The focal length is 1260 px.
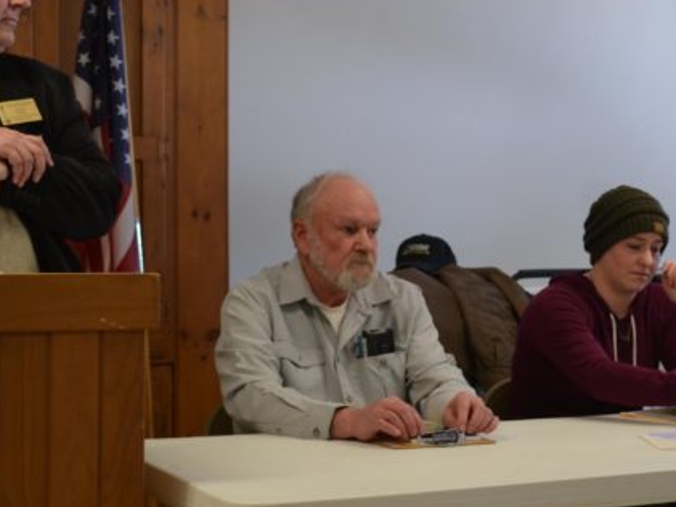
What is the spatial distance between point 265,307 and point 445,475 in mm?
807

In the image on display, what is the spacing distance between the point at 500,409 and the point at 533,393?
18 cm

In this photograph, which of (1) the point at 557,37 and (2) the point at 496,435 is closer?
(2) the point at 496,435

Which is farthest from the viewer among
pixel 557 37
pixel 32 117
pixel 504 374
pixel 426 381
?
pixel 557 37

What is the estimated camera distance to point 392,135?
5049 mm

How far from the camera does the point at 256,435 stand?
2.28 metres

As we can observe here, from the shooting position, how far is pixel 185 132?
432 centimetres

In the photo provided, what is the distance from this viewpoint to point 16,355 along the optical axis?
60.6 inches

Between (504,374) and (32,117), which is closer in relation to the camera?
(32,117)

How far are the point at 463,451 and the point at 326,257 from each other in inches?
25.0

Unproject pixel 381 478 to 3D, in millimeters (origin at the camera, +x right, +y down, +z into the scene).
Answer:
(61, 318, 1780)

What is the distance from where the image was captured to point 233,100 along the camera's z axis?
15.5 feet

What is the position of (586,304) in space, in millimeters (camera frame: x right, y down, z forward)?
(547, 111, 2745)

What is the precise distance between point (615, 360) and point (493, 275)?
4.33 ft

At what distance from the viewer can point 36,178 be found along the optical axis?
1862 millimetres

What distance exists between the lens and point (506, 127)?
523 cm

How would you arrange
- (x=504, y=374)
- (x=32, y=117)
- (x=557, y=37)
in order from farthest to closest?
(x=557, y=37) > (x=504, y=374) > (x=32, y=117)

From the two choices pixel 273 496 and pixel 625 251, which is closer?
pixel 273 496

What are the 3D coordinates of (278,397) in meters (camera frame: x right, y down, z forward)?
(-0.11, 0.26, 2.29)

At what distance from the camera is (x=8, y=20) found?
199cm

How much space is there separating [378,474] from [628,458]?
44 cm

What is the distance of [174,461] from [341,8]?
10.4 ft

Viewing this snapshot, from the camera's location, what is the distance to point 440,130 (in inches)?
202
